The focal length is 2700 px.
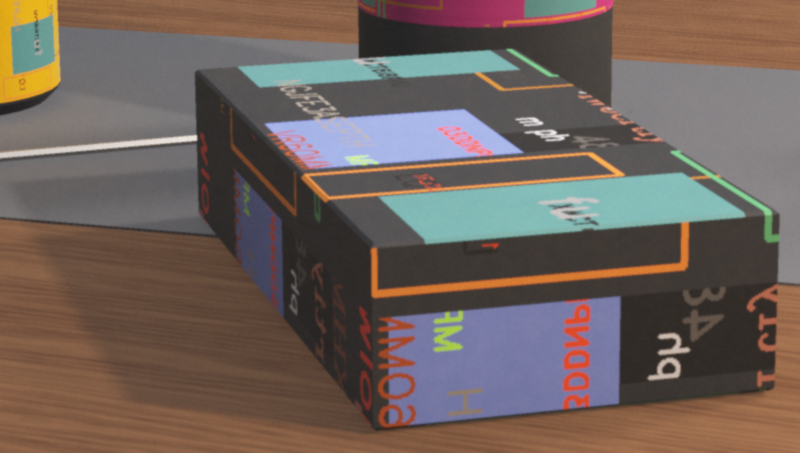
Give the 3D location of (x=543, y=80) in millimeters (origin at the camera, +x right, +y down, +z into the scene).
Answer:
(37, -38, 697)

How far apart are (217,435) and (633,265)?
94mm

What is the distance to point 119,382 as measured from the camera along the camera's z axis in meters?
0.593

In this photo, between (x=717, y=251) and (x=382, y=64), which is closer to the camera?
(x=717, y=251)

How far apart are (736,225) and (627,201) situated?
25 mm

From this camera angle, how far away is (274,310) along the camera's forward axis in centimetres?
64.4

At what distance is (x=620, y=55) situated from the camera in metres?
0.928

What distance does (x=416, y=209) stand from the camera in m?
0.574

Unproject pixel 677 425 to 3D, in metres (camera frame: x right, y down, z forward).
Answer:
(0.058, 0.042, 0.563)

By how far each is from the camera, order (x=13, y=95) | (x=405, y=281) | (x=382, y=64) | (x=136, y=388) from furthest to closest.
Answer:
(x=13, y=95) > (x=382, y=64) > (x=136, y=388) > (x=405, y=281)

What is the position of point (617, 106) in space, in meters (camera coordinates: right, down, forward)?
(0.068, -0.038, 0.849)

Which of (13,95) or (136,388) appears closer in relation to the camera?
(136,388)

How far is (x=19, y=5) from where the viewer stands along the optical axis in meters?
0.835

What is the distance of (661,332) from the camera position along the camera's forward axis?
571 mm

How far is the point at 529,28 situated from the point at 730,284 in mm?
212

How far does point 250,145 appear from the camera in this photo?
0.653 m

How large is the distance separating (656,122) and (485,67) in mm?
127

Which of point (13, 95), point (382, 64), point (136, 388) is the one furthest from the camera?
point (13, 95)

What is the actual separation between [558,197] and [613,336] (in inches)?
1.36

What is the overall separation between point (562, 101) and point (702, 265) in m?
0.113

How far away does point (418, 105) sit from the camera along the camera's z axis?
0.670 metres

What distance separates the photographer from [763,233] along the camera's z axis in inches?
22.49
